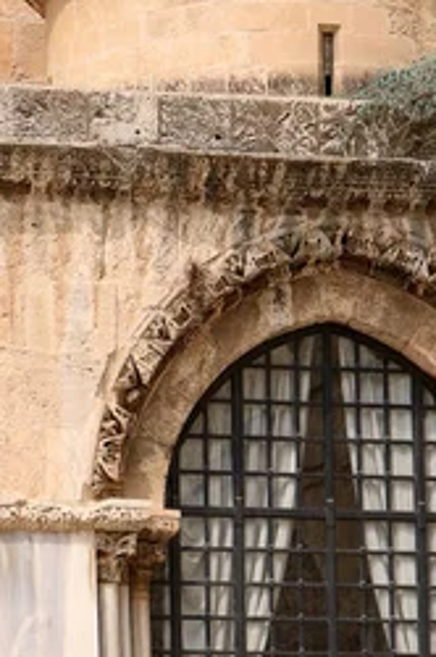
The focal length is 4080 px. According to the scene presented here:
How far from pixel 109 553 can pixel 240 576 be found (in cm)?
87

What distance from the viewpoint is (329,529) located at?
22.2m

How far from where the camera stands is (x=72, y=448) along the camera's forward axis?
71.0 ft

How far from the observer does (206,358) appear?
2208 cm

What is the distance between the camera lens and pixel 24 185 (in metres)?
21.7

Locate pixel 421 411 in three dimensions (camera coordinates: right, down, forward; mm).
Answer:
(1121, 456, 22449)

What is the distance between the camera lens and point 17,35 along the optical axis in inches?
970

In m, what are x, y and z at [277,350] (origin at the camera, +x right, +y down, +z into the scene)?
(0.32, 0.12, 22.37)

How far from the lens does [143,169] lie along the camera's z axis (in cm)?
2183

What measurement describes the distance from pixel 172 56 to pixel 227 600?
308 cm

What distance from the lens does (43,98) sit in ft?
72.0

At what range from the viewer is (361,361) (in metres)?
22.4

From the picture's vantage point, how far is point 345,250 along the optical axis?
22.2m

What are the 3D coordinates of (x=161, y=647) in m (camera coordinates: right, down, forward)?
(-0.30, 1.72, 21.93)

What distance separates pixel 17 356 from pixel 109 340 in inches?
20.3

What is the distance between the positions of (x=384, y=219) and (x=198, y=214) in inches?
41.2

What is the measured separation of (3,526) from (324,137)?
9.14 feet

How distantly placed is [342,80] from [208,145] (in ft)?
3.48
